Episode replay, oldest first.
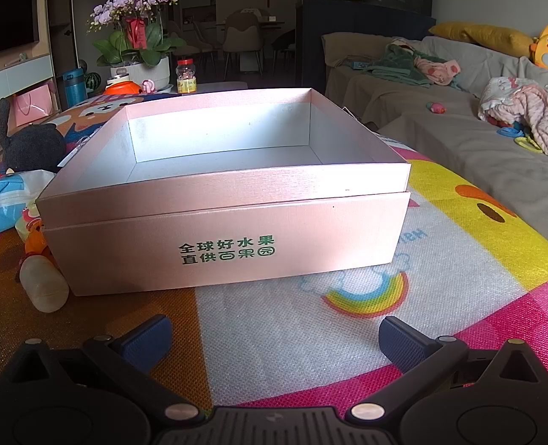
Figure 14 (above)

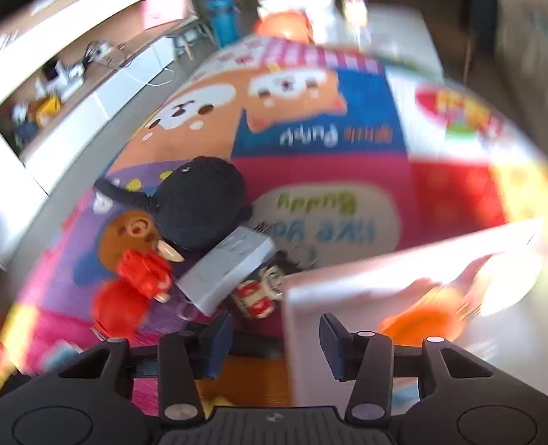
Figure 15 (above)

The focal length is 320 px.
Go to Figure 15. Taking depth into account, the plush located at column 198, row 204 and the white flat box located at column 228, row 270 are 59 mm apart.
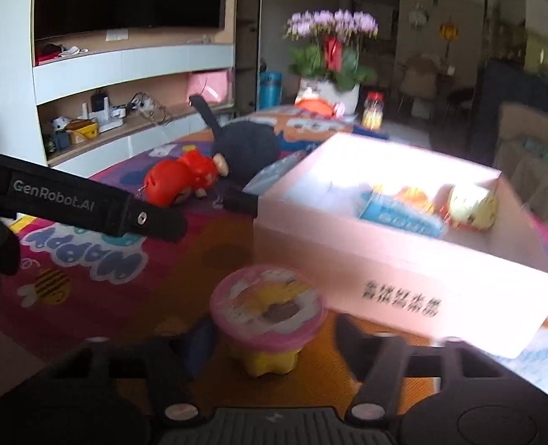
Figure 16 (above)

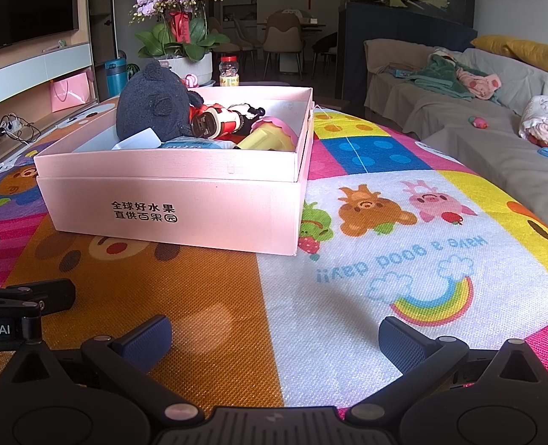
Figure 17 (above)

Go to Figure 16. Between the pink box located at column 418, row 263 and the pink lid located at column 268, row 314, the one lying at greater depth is the pink box.
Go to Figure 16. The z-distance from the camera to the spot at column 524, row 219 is 197 mm.
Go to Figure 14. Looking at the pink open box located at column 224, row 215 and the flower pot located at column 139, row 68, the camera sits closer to the pink open box.
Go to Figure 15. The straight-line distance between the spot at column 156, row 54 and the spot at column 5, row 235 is 1405 mm.
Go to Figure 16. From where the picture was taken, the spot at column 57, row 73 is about 1182 mm away.
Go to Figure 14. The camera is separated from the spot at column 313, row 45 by 1866 mm.
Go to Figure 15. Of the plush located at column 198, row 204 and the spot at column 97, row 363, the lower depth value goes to the spot at column 97, row 363.
